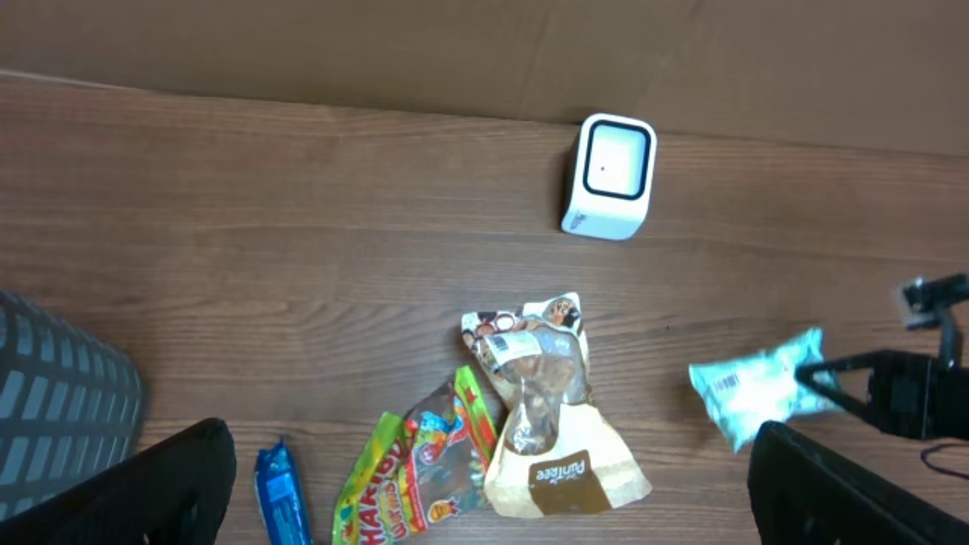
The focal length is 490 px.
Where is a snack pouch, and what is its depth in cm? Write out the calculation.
Location: (563, 468)
Edge pixels: (530, 302), (572, 510)
Size in pixels = sqrt((572 - 530)^2 + (510 - 302)^2) = 212 px
True size ≈ 20.9 cm
Distance = focal length * true size / size in pixels = 490 * 20.9 / 212 = 48.3 cm
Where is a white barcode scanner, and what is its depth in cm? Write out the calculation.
Location: (613, 150)
Edge pixels: (601, 238), (617, 116)
Size in pixels = sqrt((617 - 601)^2 + (238 - 116)^2) = 123 px
True size ≈ 13.9 cm
Distance = focal length * true size / size in pixels = 490 * 13.9 / 123 = 55.4 cm
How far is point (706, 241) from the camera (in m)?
0.624
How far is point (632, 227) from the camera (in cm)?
56.9
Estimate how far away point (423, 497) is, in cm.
44.7
